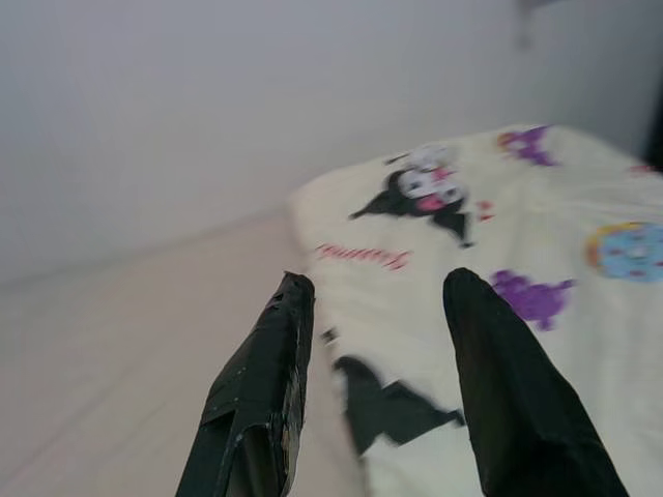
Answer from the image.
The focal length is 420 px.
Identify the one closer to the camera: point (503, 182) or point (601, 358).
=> point (601, 358)
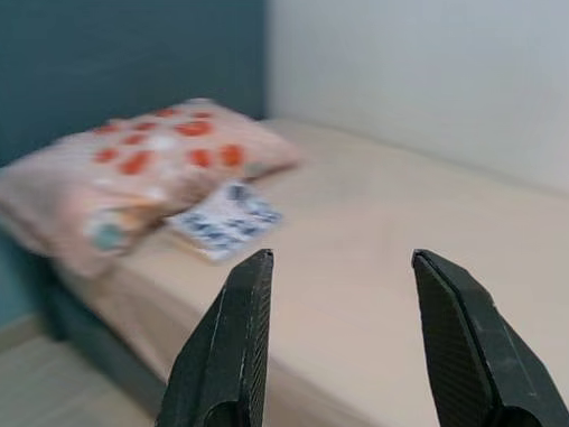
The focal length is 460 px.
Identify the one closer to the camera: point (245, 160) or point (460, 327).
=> point (460, 327)
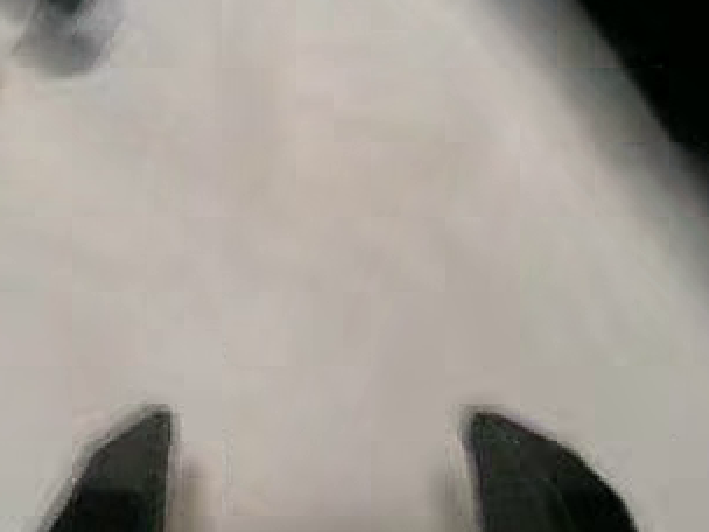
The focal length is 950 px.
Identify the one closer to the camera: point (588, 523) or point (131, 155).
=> point (588, 523)
